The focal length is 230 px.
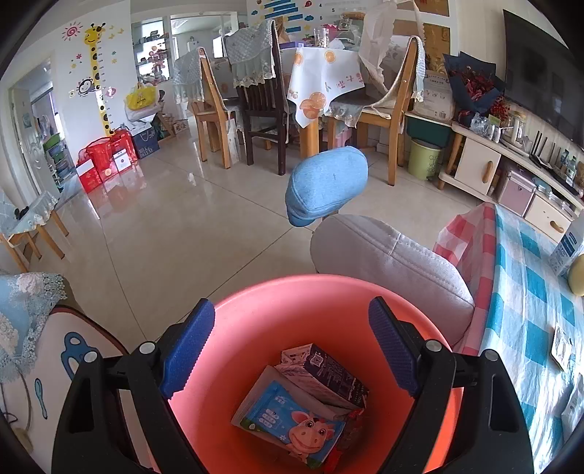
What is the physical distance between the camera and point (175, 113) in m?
2.444

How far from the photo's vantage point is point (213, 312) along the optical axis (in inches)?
4.25

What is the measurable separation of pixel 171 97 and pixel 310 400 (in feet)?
11.088

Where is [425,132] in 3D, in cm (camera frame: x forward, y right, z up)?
(112.2, 82.7, 69.0)

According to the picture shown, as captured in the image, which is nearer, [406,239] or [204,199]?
[406,239]

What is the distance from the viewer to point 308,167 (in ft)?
1.349

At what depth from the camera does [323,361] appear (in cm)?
22.3

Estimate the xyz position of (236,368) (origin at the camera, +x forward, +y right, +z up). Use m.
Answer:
(0.202, -0.060, -0.132)

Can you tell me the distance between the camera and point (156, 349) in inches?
2.61

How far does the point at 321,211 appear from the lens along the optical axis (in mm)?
422

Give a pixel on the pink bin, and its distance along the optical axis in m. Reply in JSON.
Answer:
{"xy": [262, 291], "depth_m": 0.173}

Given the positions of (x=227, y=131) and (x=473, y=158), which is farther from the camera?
(x=227, y=131)

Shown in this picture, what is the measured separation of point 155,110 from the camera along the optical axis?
2.057 m

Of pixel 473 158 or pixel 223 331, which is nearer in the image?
pixel 223 331

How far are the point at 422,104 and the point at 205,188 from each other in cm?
150.2

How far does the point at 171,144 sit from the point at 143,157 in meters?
0.386

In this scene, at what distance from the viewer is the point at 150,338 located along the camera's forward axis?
62.2 centimetres

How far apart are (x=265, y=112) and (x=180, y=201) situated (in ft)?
2.441
